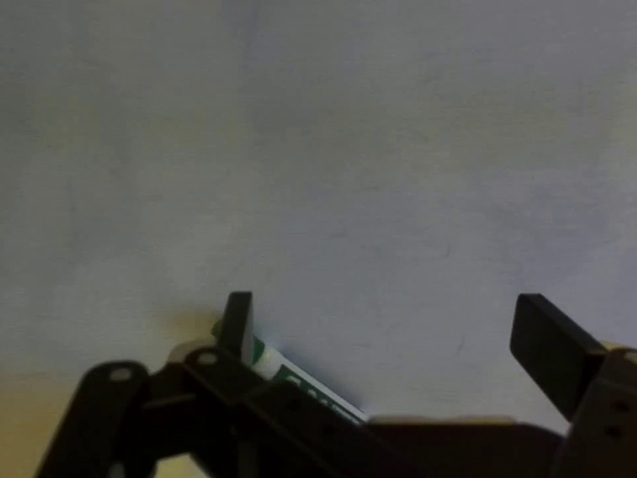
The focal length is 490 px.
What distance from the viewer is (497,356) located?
299 millimetres

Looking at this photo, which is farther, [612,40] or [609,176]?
[609,176]

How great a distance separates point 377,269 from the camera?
268mm

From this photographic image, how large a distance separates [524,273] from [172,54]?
219mm

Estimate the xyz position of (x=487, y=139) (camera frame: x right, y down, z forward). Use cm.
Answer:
(8.5, -5.1, 25.2)

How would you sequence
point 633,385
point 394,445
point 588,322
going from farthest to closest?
1. point 588,322
2. point 633,385
3. point 394,445

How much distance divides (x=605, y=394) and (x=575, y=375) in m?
0.035

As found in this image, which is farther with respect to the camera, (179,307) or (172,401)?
(179,307)

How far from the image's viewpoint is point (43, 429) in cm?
27.6

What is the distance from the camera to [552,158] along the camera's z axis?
261 millimetres

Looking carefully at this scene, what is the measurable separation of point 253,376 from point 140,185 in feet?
0.520

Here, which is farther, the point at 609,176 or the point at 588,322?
the point at 588,322

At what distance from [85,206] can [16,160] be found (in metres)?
0.036

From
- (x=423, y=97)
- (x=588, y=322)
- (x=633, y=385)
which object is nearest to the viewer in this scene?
(x=633, y=385)

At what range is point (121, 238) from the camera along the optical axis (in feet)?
0.799

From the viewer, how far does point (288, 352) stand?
279 mm

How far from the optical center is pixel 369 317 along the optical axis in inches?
10.95

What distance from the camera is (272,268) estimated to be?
0.260m

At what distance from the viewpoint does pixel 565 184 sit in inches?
10.48

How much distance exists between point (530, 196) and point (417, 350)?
106 mm

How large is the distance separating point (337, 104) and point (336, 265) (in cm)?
8.4

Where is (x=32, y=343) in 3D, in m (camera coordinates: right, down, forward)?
(-0.156, 0.057, 0.257)

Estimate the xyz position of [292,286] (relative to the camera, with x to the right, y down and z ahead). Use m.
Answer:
(-0.015, 0.026, 0.265)
